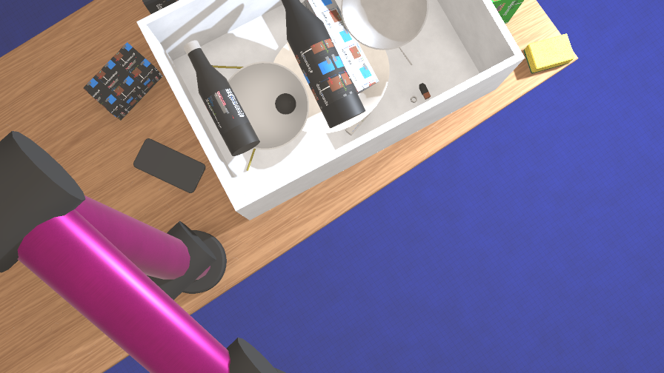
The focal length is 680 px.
depth to the sponge seen at x=548, y=53: 1.44 metres
the phone seen at x=169, y=165 depth (from camera): 1.44 metres
the bottle seen at x=221, y=103 distance to camera: 1.27 metres
the surface at x=367, y=183 camera distance: 1.45 metres
camera range to the bowl seen at x=261, y=98: 1.40 metres
